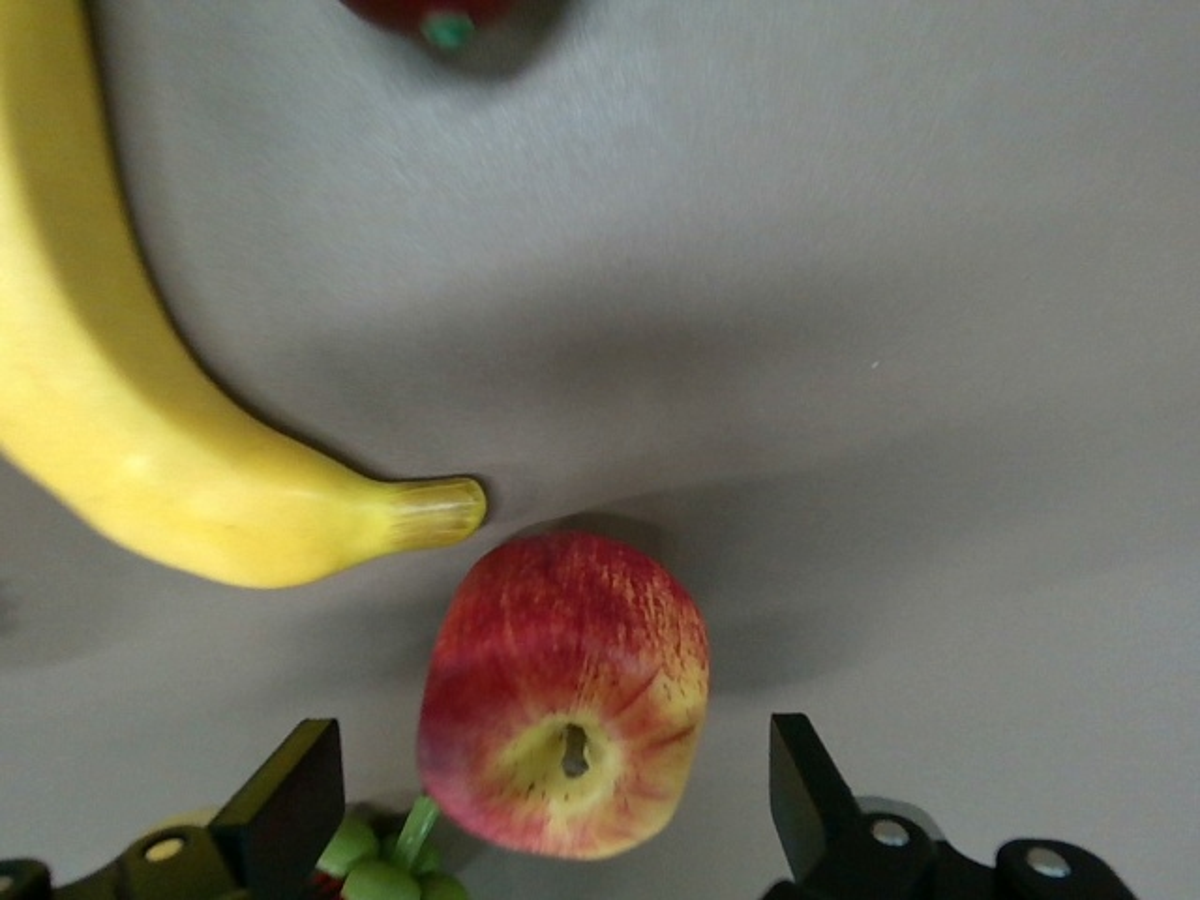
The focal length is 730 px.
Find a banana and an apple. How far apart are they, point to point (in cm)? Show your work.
Banana: pixel (134, 411), depth ≈ 15.6 cm
Apple: pixel (561, 694), depth ≈ 14.7 cm
Gap in the image plane ≈ 11.0 cm
Depth gap = 15.6 − 14.7 = 0.9 cm
Total distance = √(gap in the image plane² + depth gap²) = √(11.0² + 0.9²) = 11.0 cm
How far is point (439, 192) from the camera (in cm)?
17.2
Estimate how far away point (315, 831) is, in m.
0.136
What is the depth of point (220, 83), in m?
0.163
